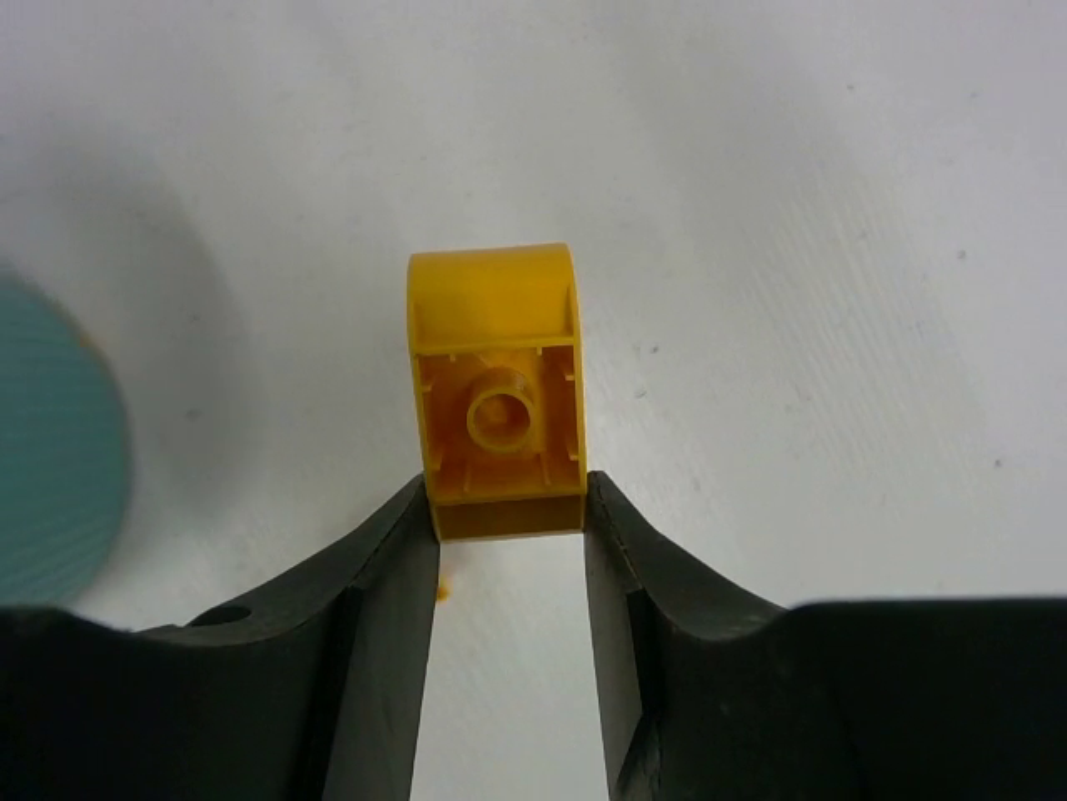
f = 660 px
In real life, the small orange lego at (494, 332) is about 5.7 centimetres long.
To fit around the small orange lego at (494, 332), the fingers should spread 3.1 centimetres.
